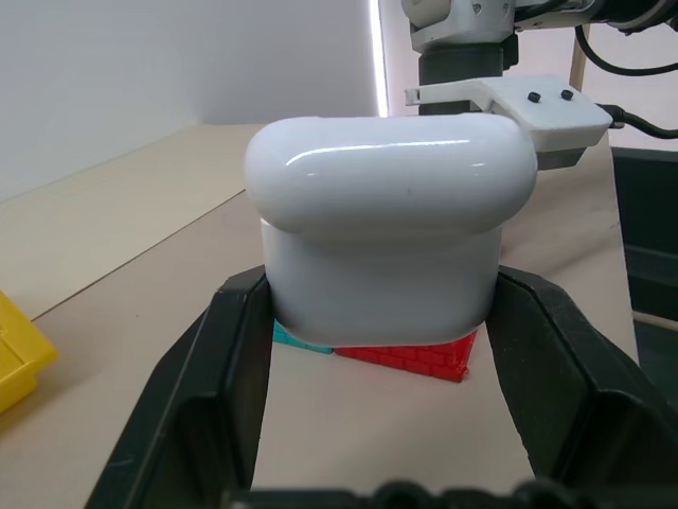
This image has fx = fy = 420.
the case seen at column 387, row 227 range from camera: 7 centimeters
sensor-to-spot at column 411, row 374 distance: 21 centimeters
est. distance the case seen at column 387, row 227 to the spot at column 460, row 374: 15 centimeters
